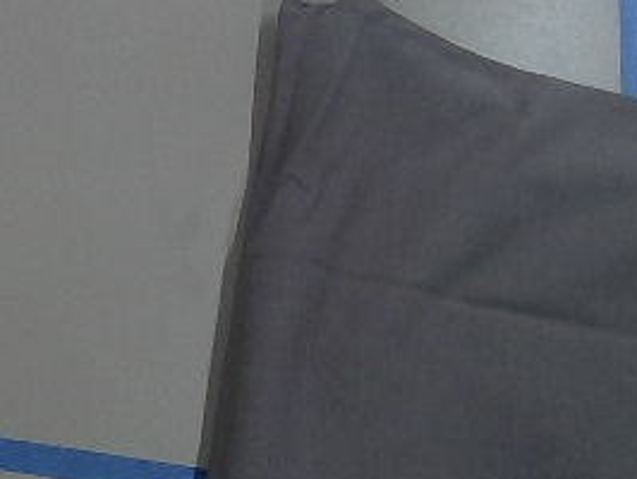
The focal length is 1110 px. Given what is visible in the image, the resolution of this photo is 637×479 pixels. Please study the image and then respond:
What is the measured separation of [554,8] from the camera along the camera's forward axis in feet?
1.546

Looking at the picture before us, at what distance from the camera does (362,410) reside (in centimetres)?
38.8

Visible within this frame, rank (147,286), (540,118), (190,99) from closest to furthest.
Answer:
1. (147,286)
2. (190,99)
3. (540,118)

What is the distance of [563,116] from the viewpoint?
0.454 m

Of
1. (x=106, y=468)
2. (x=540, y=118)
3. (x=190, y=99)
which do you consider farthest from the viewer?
(x=540, y=118)

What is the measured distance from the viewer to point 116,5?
0.412 m

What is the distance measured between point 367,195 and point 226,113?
0.060m

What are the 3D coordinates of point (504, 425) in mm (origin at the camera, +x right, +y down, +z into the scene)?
(65, 65, 403)

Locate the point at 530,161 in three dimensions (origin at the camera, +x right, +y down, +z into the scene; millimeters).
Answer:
(81, -30, 442)

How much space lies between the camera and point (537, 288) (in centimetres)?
42.5

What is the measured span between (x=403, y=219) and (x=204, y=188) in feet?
0.246

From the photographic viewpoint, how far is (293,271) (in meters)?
0.397

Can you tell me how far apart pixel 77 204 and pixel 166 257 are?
0.118ft

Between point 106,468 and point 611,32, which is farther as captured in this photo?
point 611,32

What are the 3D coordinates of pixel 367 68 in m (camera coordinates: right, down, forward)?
(0.019, -0.066, 0.434)

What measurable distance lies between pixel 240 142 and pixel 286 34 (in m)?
0.050

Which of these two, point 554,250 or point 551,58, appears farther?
point 551,58

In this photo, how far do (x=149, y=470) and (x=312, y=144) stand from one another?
0.134 metres

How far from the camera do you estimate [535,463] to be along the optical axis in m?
0.402

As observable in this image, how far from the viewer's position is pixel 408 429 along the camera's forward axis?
1.283ft

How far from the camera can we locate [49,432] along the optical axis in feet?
1.164

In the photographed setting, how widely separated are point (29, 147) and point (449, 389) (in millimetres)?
170

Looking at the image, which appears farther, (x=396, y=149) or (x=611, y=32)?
(x=611, y=32)
